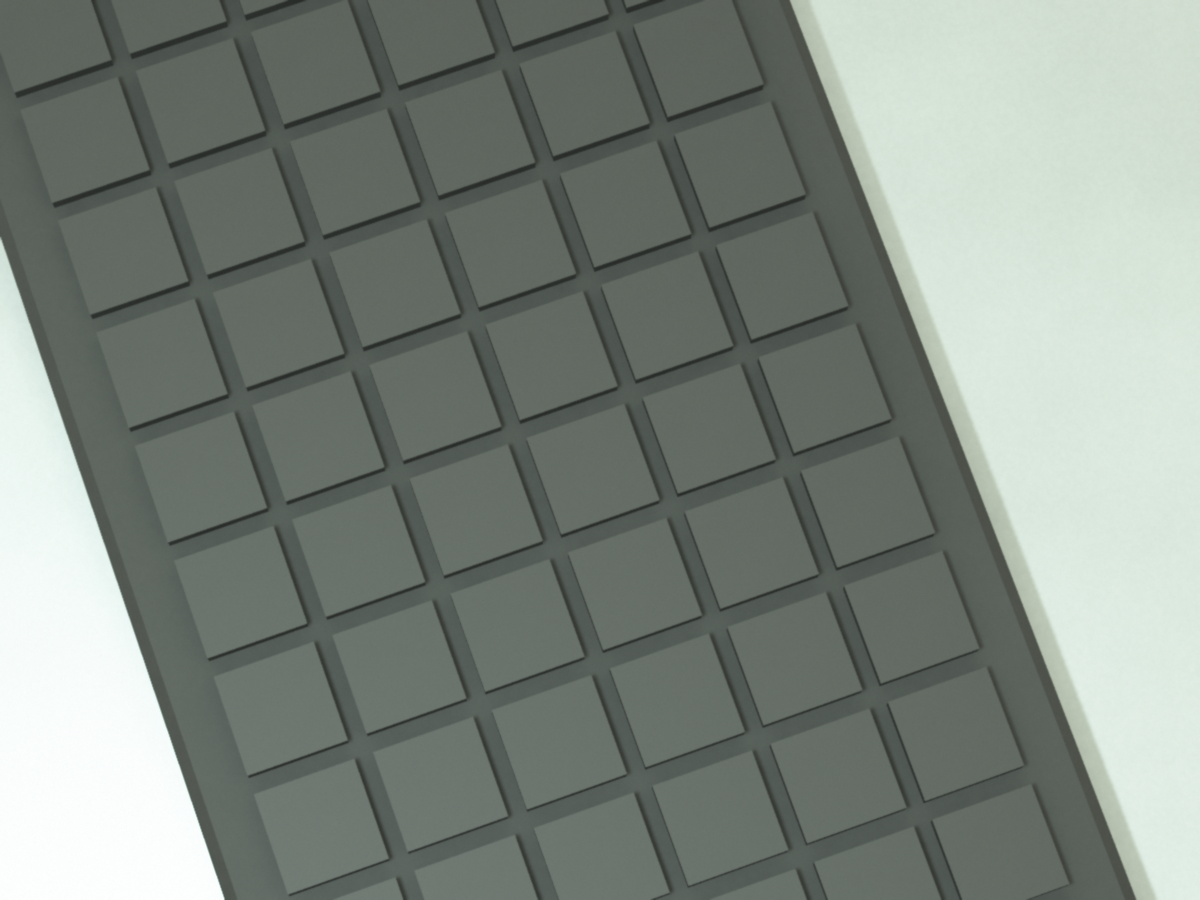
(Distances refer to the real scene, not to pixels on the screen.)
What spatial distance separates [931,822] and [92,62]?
176 mm

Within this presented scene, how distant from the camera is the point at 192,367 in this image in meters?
0.60

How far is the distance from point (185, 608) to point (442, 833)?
5.3 centimetres

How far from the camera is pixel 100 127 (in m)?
0.61

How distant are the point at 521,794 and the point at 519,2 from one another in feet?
0.41

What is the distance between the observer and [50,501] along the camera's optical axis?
61.8 centimetres

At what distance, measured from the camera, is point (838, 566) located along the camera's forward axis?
59.9 centimetres

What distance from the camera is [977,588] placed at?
1.974 ft

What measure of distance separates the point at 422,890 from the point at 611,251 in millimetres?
103

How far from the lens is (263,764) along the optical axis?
1.943ft

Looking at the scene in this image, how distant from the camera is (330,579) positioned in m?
0.60

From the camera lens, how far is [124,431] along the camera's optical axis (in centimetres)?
60.6

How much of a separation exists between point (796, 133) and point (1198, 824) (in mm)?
125

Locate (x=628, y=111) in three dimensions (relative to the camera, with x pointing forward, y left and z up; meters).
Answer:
(0.614, -0.004, 0.053)

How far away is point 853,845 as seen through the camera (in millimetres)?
593

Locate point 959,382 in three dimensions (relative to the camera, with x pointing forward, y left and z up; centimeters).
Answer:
(62.3, -5.7, 1.1)

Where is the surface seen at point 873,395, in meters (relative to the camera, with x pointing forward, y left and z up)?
(0.605, -0.042, 0.008)

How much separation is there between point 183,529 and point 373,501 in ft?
0.10
